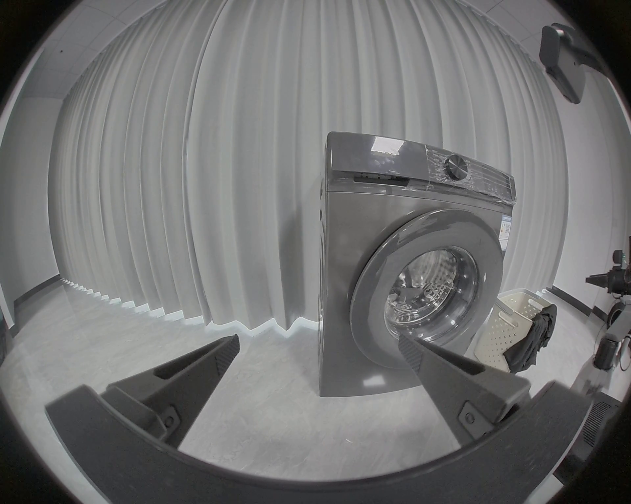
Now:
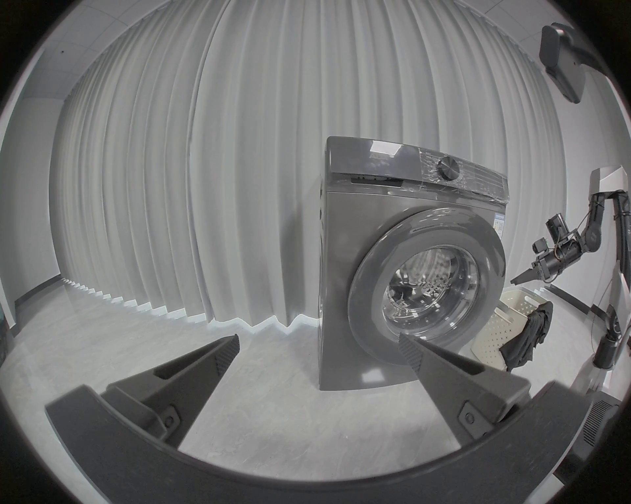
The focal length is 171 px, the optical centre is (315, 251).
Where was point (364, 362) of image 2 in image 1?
[366, 368]
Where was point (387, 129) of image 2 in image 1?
[389, 127]
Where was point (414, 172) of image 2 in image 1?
[420, 171]
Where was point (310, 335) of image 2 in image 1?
[310, 338]
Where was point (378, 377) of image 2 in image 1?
[379, 382]
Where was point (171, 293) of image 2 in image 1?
[168, 295]
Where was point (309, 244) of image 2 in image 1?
[309, 246]
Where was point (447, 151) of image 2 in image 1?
[451, 149]
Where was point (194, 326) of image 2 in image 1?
[192, 329]
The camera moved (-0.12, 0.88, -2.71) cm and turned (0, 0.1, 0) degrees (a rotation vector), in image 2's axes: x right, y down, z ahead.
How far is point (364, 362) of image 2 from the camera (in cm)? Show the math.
Match in image 1: (366, 368)
Lens distortion: too large to triangulate
Depth by eye ≈ 50.3 cm
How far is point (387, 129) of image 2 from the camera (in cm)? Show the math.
Match in image 1: (389, 127)
Lens distortion: too large to triangulate
Depth by eye ≈ 73.5 cm
